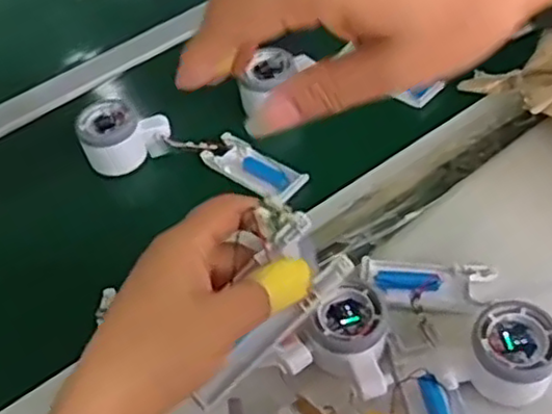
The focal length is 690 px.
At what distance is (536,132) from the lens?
2.121ft

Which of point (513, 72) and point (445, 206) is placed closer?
point (513, 72)

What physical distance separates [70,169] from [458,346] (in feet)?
1.782

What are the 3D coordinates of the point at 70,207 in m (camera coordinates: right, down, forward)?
(-0.255, 0.001, 0.853)

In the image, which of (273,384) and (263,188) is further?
(263,188)

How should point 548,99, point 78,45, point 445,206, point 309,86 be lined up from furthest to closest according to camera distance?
point 78,45 > point 445,206 > point 548,99 > point 309,86

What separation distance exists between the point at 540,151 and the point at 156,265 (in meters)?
0.454

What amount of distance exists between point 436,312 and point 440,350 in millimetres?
31

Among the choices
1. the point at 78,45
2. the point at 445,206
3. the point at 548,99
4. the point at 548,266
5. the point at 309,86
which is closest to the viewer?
the point at 309,86

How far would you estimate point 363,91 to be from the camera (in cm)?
26.2

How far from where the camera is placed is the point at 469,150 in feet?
2.096

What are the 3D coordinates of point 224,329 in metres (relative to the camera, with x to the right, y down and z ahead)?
(-0.023, 0.054, 0.303)

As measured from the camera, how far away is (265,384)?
490 mm

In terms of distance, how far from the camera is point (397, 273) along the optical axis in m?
0.540

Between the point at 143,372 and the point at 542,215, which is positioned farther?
the point at 542,215

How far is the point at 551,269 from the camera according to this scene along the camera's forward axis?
63.7cm

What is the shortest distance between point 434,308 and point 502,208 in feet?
0.661

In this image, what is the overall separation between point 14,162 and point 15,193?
0.037m

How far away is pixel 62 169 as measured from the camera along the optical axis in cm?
84.8

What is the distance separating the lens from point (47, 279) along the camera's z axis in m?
0.841

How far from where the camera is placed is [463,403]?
480 mm

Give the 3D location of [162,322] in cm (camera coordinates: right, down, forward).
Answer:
(-4.9, 5.0, 29.8)
